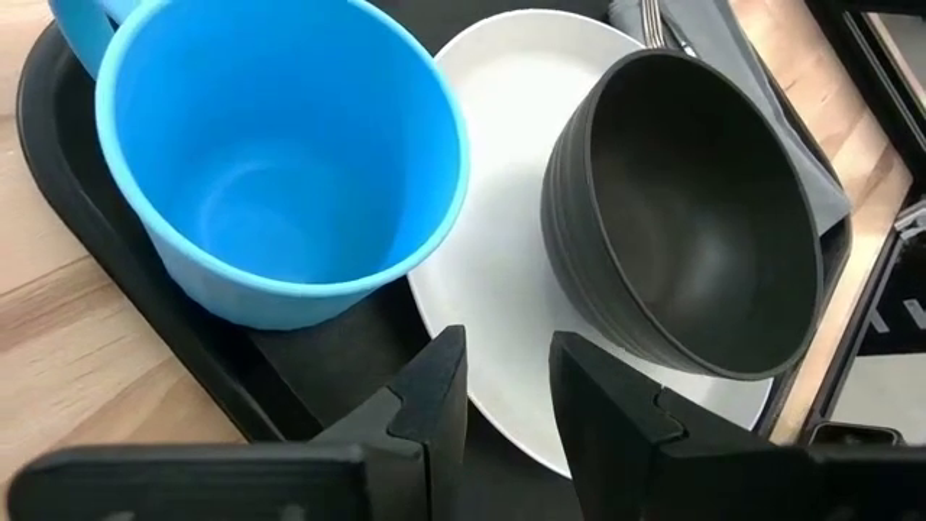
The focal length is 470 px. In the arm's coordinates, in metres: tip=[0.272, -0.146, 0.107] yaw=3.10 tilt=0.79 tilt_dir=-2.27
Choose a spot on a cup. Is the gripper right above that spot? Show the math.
Cup: at (275, 159)
Where the gripper would land: (367, 362)
Error right in the picture ≈ -0.043 m
Error up in the picture ≈ 0.076 m
Picture right, in the arm's axes = (cos(yaw), sin(yaw)) = (cos(3.10), sin(3.10)) = (-0.999, 0.042)
Picture up, in the arm's axes = (-sin(yaw), cos(yaw)) = (-0.042, -0.999)
Move = error right · picture right + error up · picture up = -0.043 · (-0.999, 0.042) + 0.076 · (-0.042, -0.999) = (0.040, -0.078) m
New position = tip + move = (0.272, -0.146) + (0.040, -0.078) = (0.312, -0.224) m
Length of the move = √(0.040² + (-0.078)²) = 0.088 m
Lined up (within 0.02 m)? 0.088 ≥ 0.02, so no
